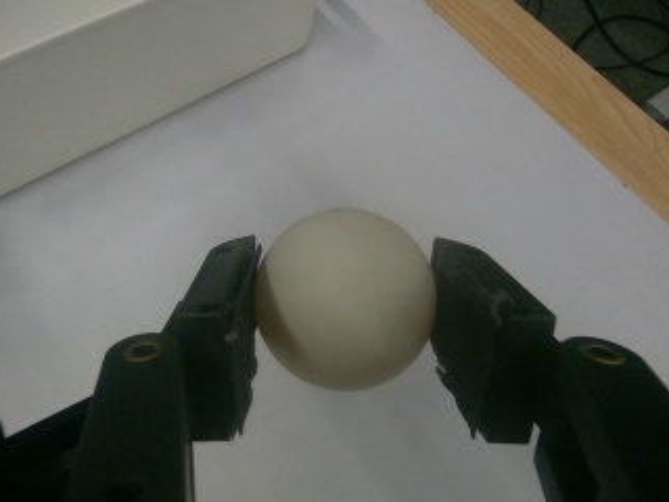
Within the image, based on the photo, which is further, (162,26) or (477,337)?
(162,26)

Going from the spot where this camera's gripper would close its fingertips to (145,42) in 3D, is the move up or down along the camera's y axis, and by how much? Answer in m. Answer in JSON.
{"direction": "up", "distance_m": 0.118}

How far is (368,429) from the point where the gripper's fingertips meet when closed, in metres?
0.163

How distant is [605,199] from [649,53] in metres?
1.317

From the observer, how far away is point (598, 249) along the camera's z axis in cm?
31.5

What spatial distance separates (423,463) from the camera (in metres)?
0.245

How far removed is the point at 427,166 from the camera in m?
0.319

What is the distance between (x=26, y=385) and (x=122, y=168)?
0.139m

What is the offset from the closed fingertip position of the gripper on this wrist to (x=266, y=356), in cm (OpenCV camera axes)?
(-3.8, 5.3, 14.1)

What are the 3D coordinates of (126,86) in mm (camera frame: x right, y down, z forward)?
(-119, -94, 250)

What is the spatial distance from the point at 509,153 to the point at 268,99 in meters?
0.176

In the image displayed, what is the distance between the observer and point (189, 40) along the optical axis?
0.254 m

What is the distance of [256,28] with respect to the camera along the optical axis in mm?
281

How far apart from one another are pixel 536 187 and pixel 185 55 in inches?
9.72

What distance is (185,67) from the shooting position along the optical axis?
0.269 meters

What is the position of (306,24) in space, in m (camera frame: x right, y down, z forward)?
(-0.020, -0.157, 0.312)

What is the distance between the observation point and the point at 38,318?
0.240 m

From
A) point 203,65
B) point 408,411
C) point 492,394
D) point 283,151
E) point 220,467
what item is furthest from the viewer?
point 283,151

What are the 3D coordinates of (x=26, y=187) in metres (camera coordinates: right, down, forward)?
(-0.192, -0.040, 0.266)

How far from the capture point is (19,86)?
0.673ft

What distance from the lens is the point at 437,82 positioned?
1.147 ft

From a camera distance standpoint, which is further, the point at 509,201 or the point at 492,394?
the point at 509,201

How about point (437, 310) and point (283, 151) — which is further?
point (283, 151)

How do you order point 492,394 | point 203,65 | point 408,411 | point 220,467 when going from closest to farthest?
1. point 492,394
2. point 220,467
3. point 408,411
4. point 203,65

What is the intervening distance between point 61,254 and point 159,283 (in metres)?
0.061

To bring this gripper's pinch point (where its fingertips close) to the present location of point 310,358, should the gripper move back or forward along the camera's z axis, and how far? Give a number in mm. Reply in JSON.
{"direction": "back", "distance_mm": 23}

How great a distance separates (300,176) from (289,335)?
0.220 meters
